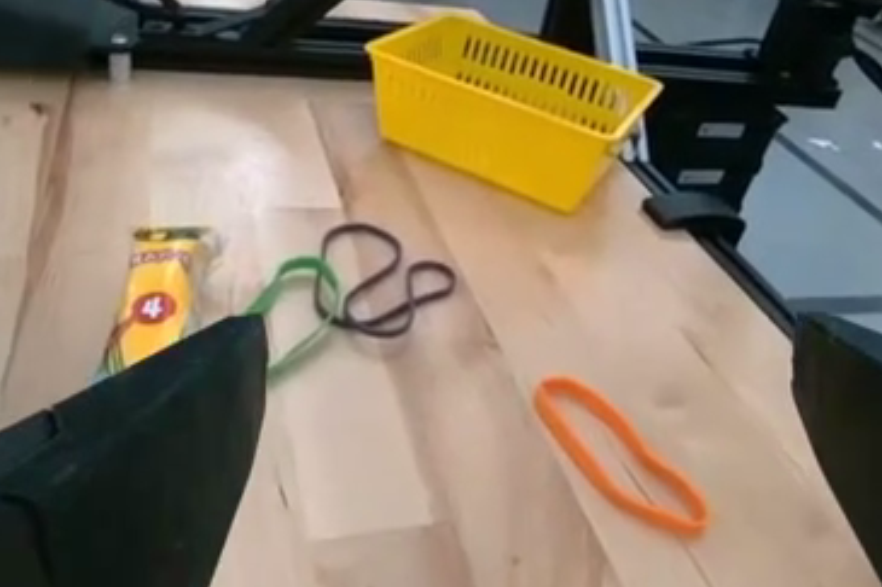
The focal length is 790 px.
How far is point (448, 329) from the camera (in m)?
0.332
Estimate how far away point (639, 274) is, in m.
0.400
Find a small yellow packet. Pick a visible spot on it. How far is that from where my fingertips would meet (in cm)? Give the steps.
Where the fingertips would meet: pixel (538, 353), depth ≈ 11.0 cm
Small yellow packet: pixel (172, 250), depth ≈ 29.6 cm
Forward = object depth - fingertip depth = 29.6 - 11.0 = 18.6 cm
Right of the fingertips ≈ -12.1 cm
Down from the fingertips ≈ -0.6 cm
Distance = √(forward² + right² + down²) = √(18.6² + (-12.1)² + (-0.6)²) = 22.2 cm
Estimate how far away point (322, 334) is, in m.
0.316
